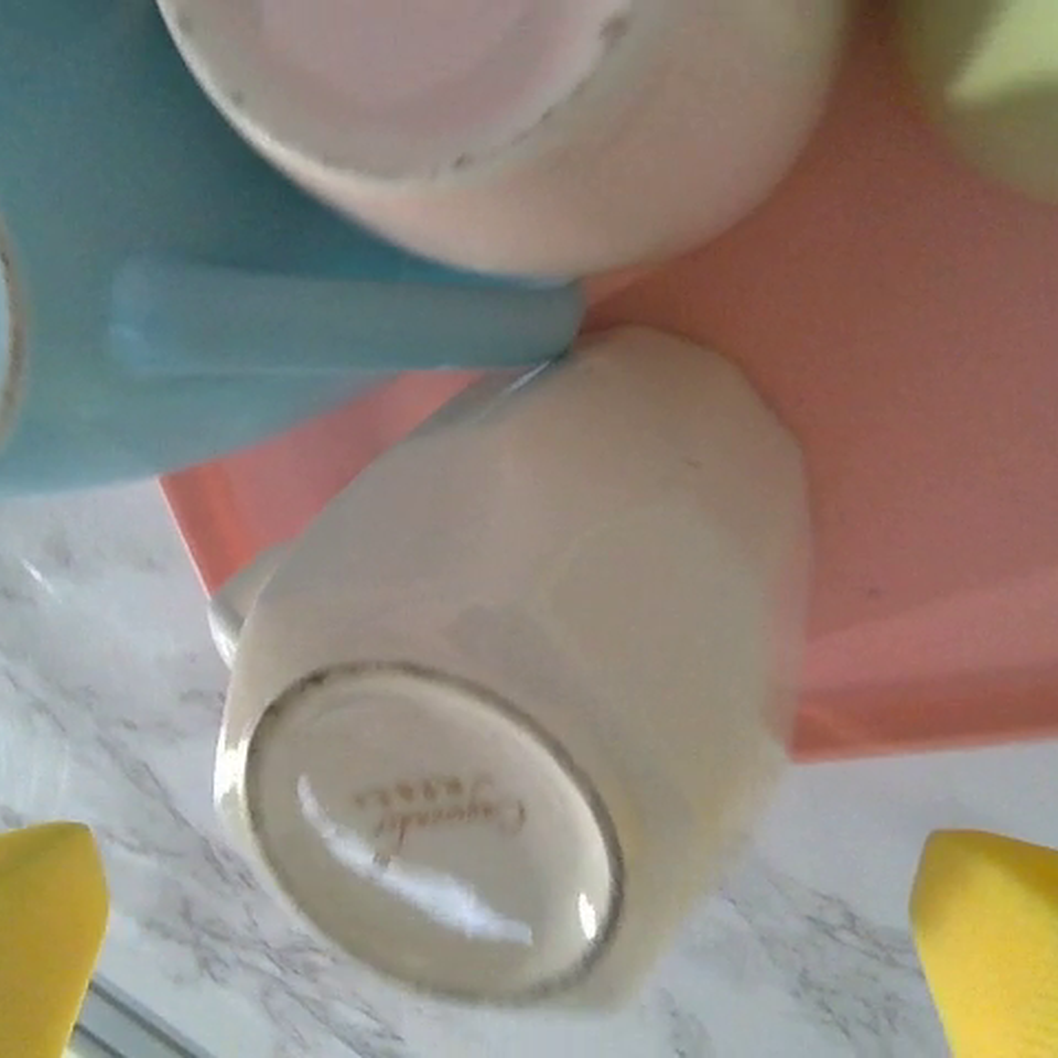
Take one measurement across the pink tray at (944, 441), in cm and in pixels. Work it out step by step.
Physical span: about 13.2 cm
Opposite edges: (899, 84), (899, 750)
Apparent span = 750 - 84 = 666 px
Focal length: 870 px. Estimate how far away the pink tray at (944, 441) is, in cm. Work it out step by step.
Depth = focal length * physical span / apparent span = 870 * 13.2 / 666 = 17.2 cm
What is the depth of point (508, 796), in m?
0.090
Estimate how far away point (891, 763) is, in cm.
19.9
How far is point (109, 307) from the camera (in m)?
0.104
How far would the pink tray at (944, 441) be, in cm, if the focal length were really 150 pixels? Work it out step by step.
Depth = focal length * physical span / apparent span = 150 * 13.2 / 666 = 3.0 cm
